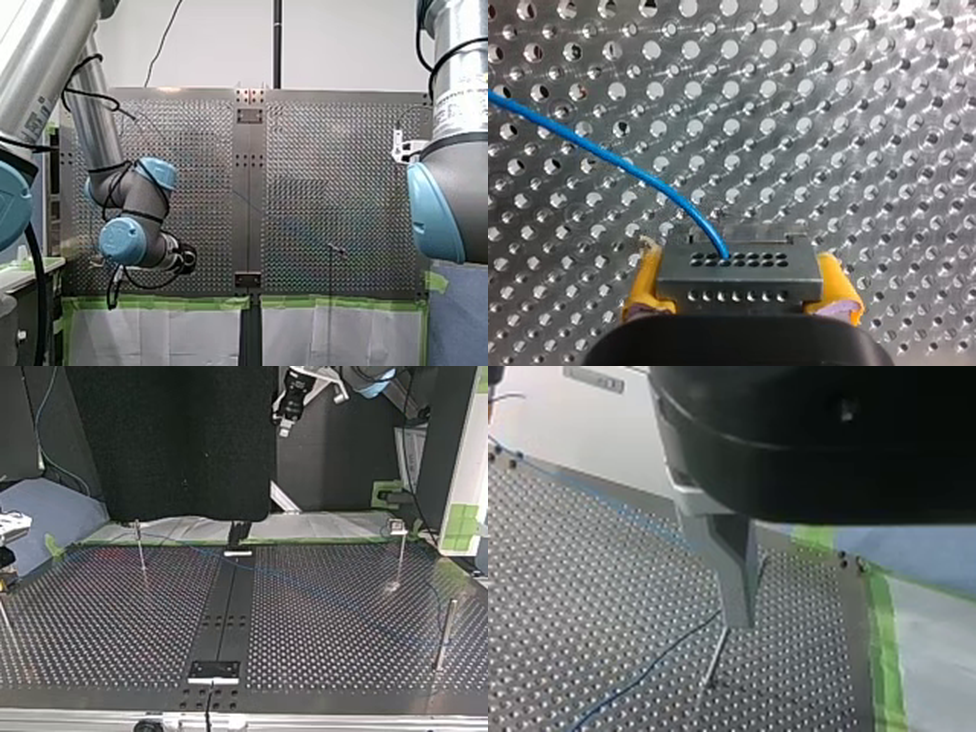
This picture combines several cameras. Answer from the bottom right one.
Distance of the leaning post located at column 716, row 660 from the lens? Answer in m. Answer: 0.759 m
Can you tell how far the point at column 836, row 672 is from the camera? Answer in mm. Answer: 853 mm
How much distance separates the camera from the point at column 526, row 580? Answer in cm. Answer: 83.6 cm
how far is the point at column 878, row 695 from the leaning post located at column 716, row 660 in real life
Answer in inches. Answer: 8.5 in
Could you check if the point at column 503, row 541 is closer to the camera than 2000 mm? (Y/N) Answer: Y
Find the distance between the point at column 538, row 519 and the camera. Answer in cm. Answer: 95.2 cm
